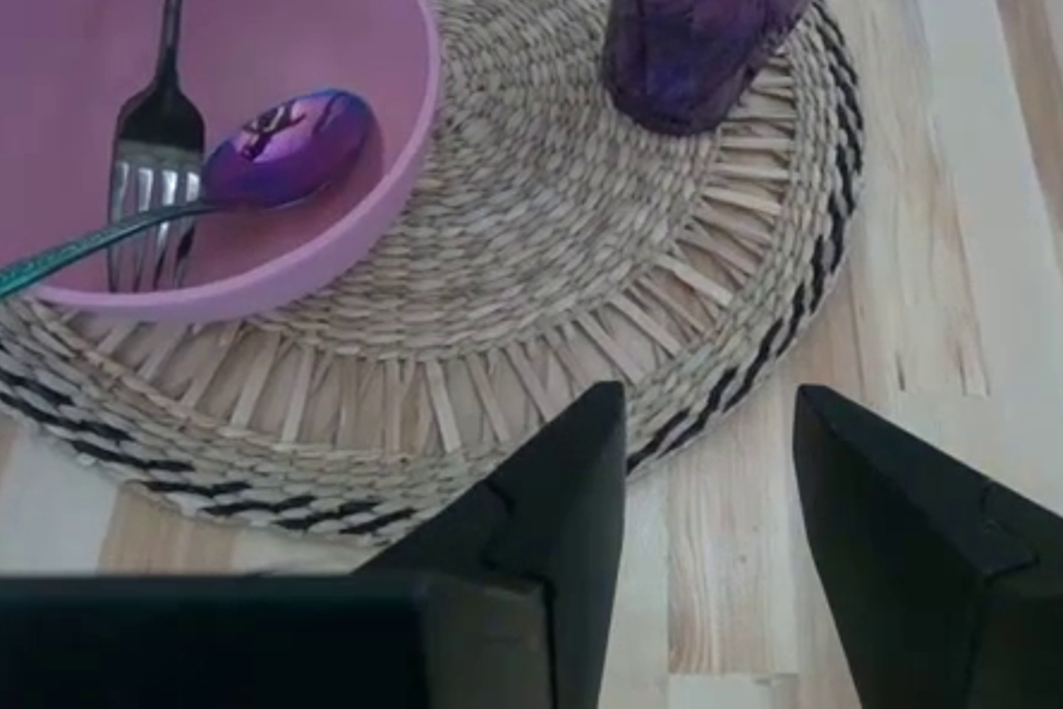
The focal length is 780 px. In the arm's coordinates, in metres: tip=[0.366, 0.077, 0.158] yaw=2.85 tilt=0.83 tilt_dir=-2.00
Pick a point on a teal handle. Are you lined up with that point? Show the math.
Teal handle: pixel (51, 259)
Spot straight below the gripper: (595, 561)
Gap right in the image ≈ -0.149 m
Gap up in the image ≈ 0.060 m
Image right, in the arm's axes = (cos(yaw), sin(yaw)) = (cos(2.85), sin(2.85)) = (-0.958, 0.287)
Image up, in the arm's axes = (-sin(yaw), cos(yaw)) = (-0.287, -0.958)
Move = gap right × image right + gap up × image up = -0.149 × (-0.958, 0.287) + 0.060 × (-0.287, -0.958) = (0.126, -0.100) m
New position = tip + move = (0.366, 0.077) + (0.126, -0.100) = (0.492, -0.023) m
Distance to move = √(0.126² + (-0.100)²) = 0.161 m
Lined up (within 0.02 m)? 0.161 ≥ 0.02, so no
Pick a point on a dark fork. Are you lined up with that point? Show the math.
Dark fork: pixel (171, 65)
Spot straight below the gripper: (595, 561)
Gap right in the image ≈ -0.151 m
Gap up in the image ≈ 0.144 m
Image right, in the arm's axes = (cos(yaw), sin(yaw)) = (cos(2.85), sin(2.85)) = (-0.958, 0.287)
Image up, in the arm's axes = (-sin(yaw), cos(yaw)) = (-0.287, -0.958)
Move = gap right × image right + gap up × image up = -0.151 × (-0.958, 0.287) + 0.144 × (-0.287, -0.958) = (0.103, -0.181) m
New position = tip + move = (0.366, 0.077) + (0.103, -0.181) = (0.469, -0.104) m
Distance to move = √(0.103² + (-0.181)²) = 0.208 m
Lined up (within 0.02 m)? 0.208 ≥ 0.02, so no
